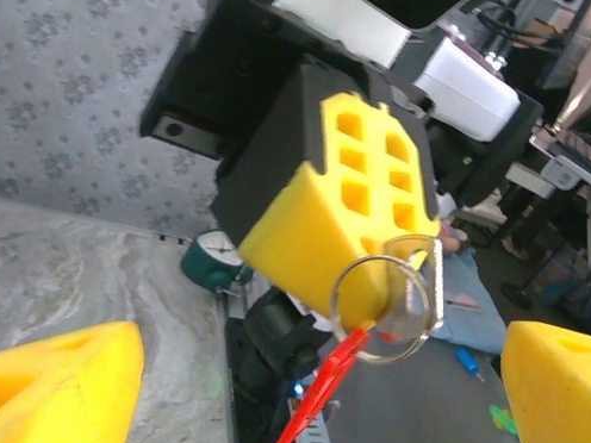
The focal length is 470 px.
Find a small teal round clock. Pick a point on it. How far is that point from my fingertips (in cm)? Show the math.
Where the fingertips would meet: at (322, 348), depth ≈ 9.3 cm
Small teal round clock: at (212, 261), depth ≈ 65.1 cm
Ahead = object depth − fingertip depth = 65.1 − 9.3 = 55.8 cm
Right of the fingertips ≈ -14.5 cm
Down from the fingertips ≈ 8.9 cm
Distance = √(ahead² + right² + down²) = √(55.8² + (-14.5)² + 8.9²) = 58.3 cm
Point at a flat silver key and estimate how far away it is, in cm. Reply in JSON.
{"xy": [425, 273], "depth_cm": 10.3}
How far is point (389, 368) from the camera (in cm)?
69.8
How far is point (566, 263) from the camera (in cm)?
339.0
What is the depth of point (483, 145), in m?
0.46
